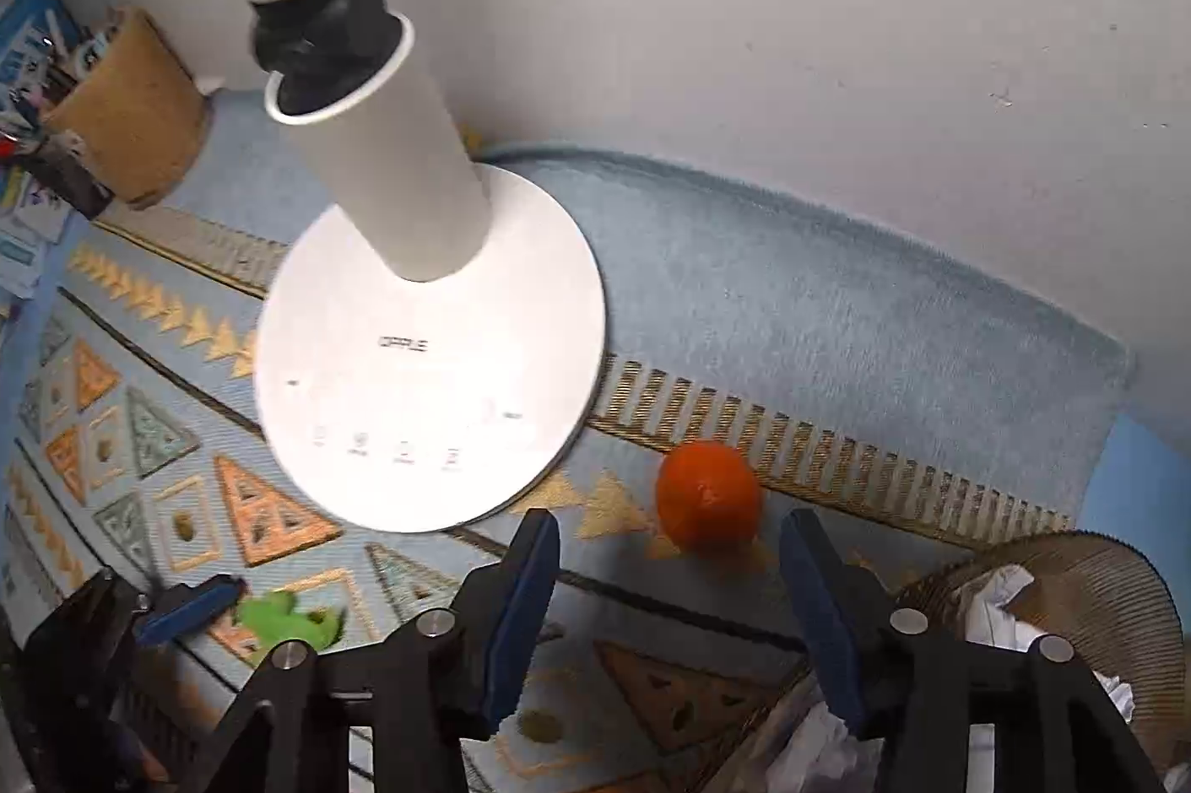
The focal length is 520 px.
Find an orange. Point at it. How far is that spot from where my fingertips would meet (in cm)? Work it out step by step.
Where the fingertips would meet: at (667, 530), depth ≈ 12.9 cm
Orange: at (707, 494), depth ≈ 16.1 cm
Ahead = object depth - fingertip depth = 16.1 - 12.9 = 3.2 cm
Right of the fingertips ≈ 1.3 cm
Down from the fingertips ≈ -0.3 cm
Distance = sqrt(ahead^2 + right^2 + down^2) = sqrt(3.2^2 + 1.3^2 + (-0.3)^2) = 3.5 cm
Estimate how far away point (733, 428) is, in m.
0.203
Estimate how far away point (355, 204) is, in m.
0.132
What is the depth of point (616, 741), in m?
0.172
